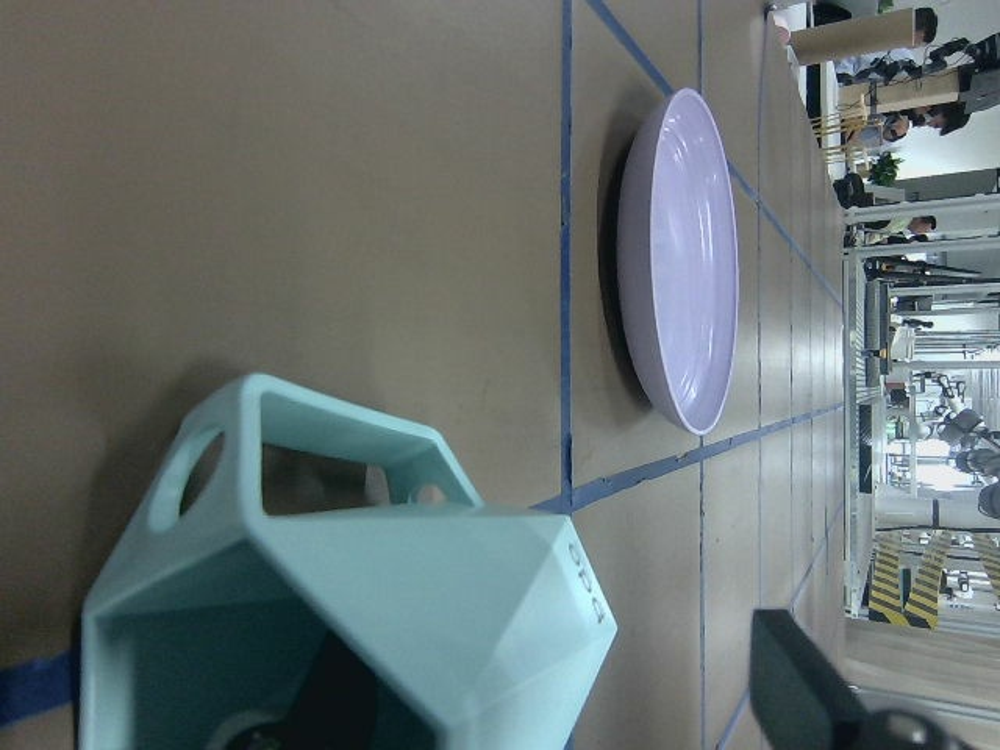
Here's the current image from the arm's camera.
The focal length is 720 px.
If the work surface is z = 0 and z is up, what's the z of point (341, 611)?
5.8 centimetres.

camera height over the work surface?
13.1 centimetres.

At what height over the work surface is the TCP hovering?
6.5 centimetres.

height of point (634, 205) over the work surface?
1.9 centimetres.

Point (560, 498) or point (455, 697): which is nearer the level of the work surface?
Point (560, 498).

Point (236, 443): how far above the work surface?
2.6 centimetres.

